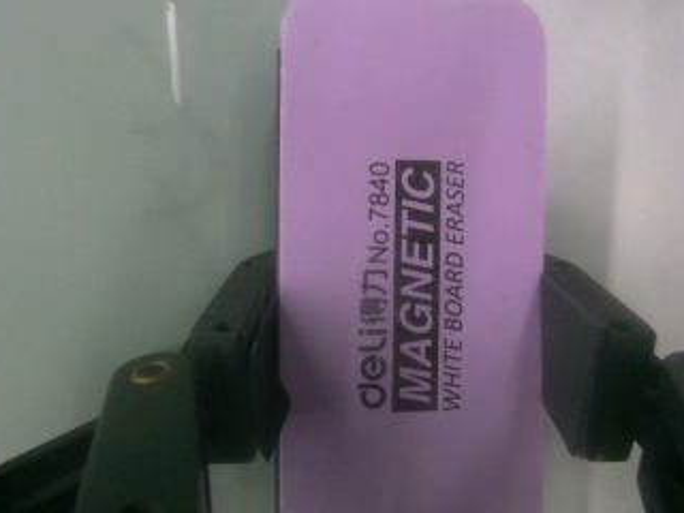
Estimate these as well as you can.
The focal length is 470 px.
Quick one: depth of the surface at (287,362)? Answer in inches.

3.1

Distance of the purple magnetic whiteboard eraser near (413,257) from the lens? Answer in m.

0.078

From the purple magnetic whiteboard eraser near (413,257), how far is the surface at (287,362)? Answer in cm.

2.8

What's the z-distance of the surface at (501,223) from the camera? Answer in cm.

7.9

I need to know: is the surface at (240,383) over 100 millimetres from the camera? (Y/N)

N.

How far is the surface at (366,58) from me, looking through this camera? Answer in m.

0.078

